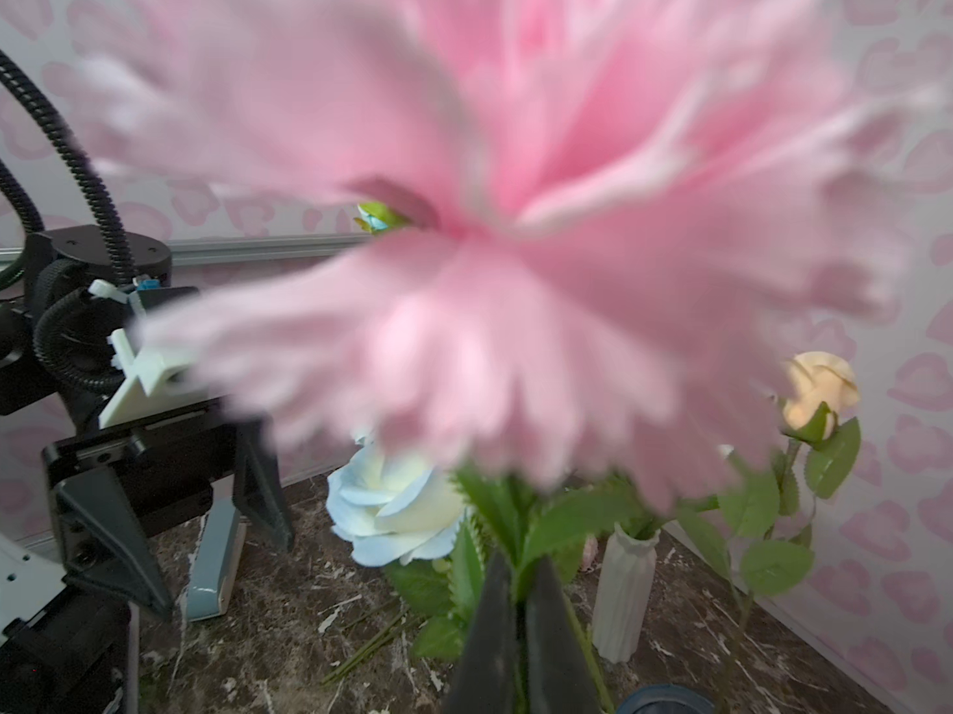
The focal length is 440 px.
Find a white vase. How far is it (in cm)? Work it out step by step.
Location: (626, 574)
Opposite edges: (597, 590), (648, 599)
Apparent span = sqrt((648 - 597)**2 + (599 - 590)**2) = 52 px
Physical span ~ 5.9 cm
Depth = focal length * physical span / apparent span = 440 * 5.9 / 52 = 49.9 cm
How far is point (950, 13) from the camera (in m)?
0.443
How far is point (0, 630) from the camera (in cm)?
36.9
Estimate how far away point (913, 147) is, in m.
0.478
